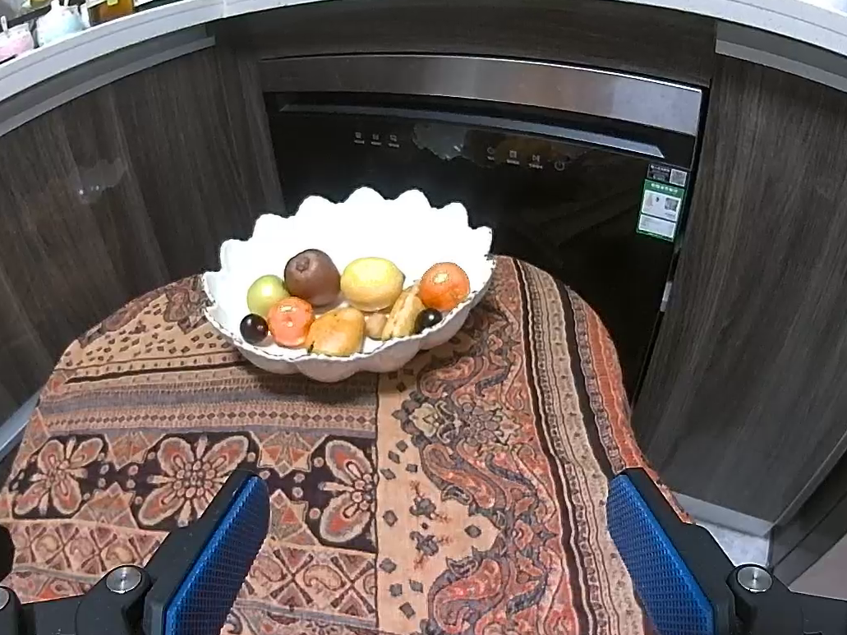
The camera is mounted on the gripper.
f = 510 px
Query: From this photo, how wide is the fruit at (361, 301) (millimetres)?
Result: That'd be about 61 mm.
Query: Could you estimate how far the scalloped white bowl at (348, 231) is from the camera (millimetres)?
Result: Estimated at 573 mm.
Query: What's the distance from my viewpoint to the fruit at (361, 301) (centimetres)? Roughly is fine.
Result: 48 cm or so.
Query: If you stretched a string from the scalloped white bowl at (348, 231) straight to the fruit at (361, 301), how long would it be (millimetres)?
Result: Just about 131 mm.
